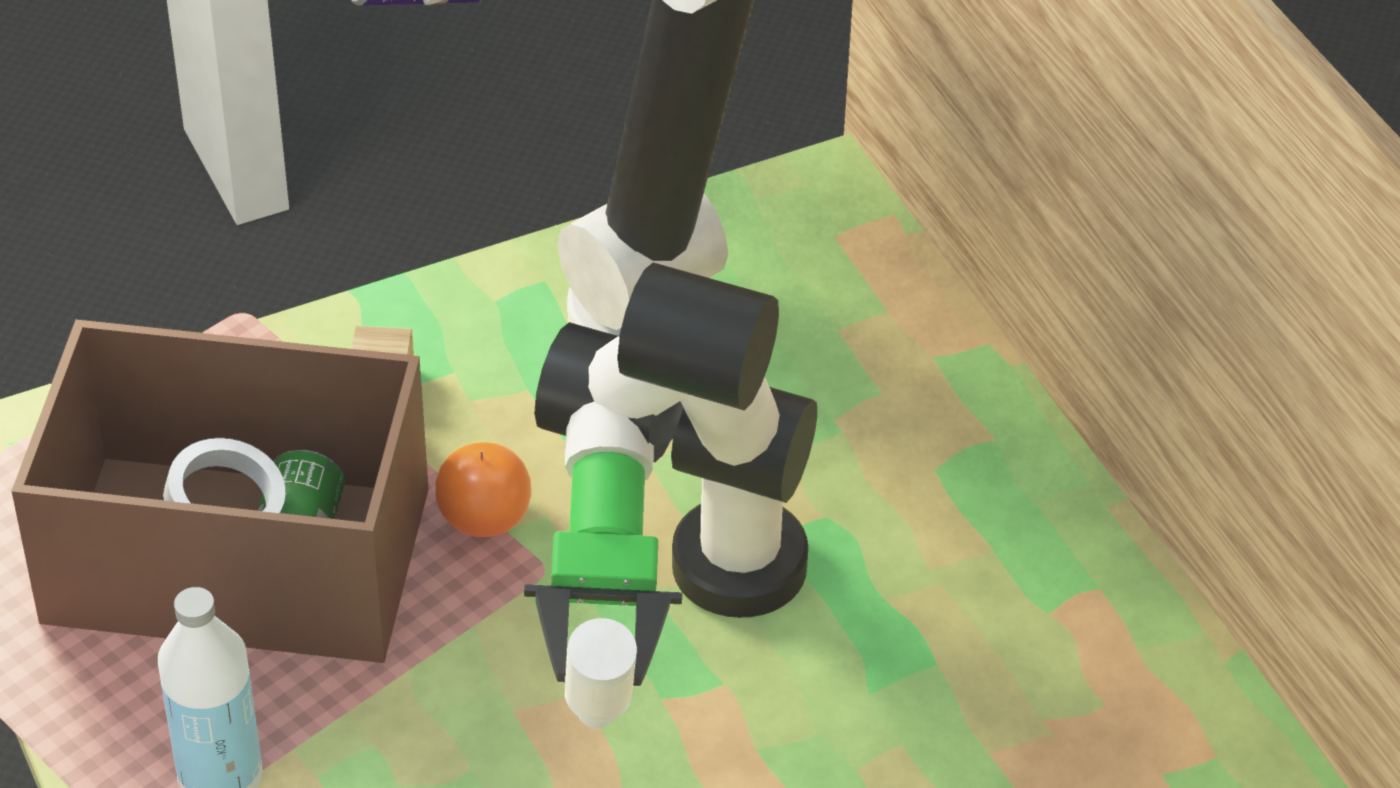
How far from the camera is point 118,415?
2.808 m

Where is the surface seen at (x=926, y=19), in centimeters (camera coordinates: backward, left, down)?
(-292.4, -20.8, -34.4)

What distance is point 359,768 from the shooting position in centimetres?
262.4

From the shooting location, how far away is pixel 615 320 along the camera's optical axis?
2899mm

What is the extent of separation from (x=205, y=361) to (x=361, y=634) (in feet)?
0.912

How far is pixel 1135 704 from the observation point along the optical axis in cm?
268.4

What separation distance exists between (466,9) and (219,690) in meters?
2.366

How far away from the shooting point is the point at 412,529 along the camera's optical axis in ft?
9.098

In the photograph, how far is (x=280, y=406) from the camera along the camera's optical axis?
9.095ft

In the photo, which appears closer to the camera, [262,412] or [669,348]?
[669,348]

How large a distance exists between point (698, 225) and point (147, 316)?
1.561 m

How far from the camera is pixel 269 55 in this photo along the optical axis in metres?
4.203

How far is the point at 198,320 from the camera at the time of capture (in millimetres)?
4259

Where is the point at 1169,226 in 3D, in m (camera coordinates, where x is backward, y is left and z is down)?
(-2.612, -0.385, -0.137)

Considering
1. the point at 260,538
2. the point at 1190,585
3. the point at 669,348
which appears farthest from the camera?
the point at 1190,585

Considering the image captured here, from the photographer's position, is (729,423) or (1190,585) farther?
(1190,585)

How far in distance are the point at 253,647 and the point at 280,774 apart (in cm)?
13.7
